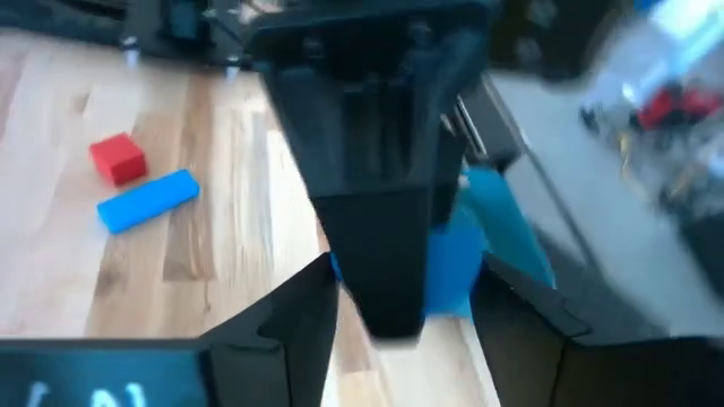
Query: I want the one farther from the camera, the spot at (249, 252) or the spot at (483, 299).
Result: the spot at (249, 252)
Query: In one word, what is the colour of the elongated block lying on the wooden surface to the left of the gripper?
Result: Blue
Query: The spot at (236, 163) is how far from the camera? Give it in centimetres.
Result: 38.2 centimeters
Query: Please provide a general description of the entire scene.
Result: A dark gripper extends over a light wooden surface on which a red cube and an elongated blue block are lying. Further blue and teal shapes are visible behind the gripper. The right side of the view shows a grey area and blurred clutter.
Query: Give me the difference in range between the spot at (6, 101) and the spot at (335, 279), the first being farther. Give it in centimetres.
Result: 24.3 centimeters
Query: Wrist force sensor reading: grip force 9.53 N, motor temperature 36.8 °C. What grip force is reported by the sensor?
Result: The reported grip force is 9.53 N.
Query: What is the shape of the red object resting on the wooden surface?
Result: The red object is shaped like a cube.
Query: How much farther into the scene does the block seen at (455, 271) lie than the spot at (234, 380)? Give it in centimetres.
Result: 5.2 centimeters
